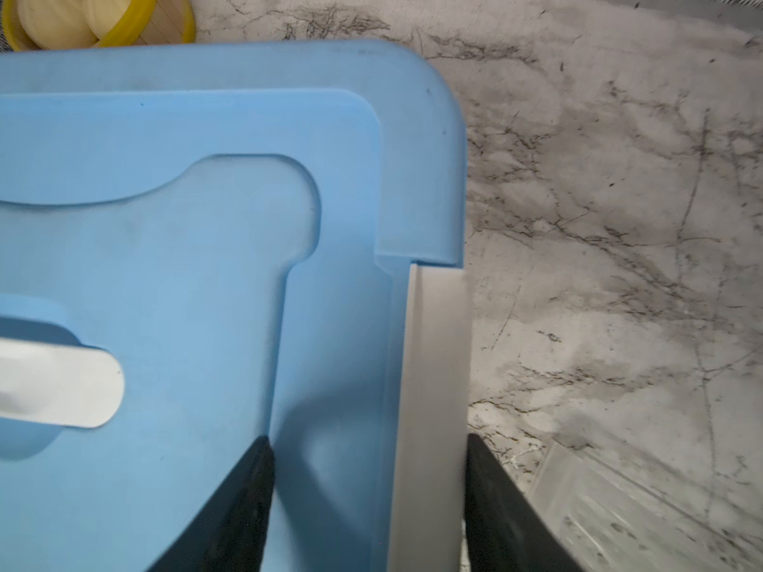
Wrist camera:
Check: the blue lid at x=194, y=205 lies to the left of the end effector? Yes
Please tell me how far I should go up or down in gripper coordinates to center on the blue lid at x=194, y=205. Up by 5.7 centimeters.
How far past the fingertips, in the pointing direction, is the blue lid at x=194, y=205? Roughly 4.9 centimeters.
